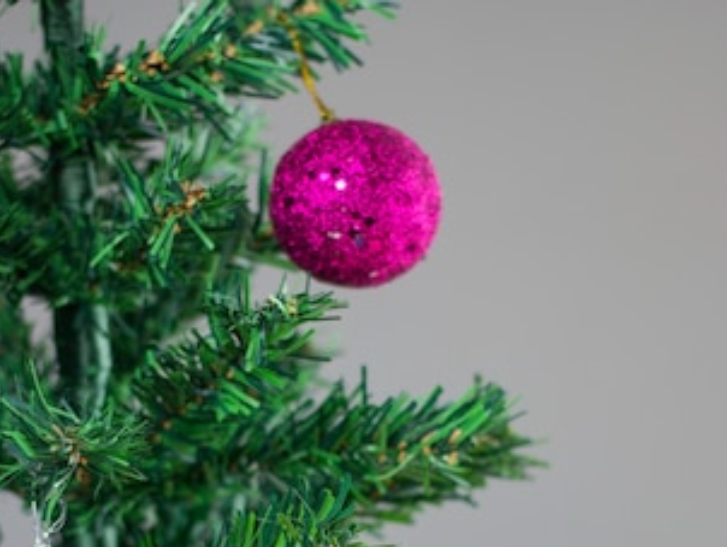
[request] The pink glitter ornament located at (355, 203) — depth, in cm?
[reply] about 57.5 cm
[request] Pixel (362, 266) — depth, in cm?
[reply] about 58.2 cm
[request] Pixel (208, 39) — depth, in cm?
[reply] about 56.4 cm
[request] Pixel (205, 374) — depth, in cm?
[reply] about 56.5 cm
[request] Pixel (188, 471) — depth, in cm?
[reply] about 62.1 cm
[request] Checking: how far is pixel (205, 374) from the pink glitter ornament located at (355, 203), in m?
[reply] about 0.054 m
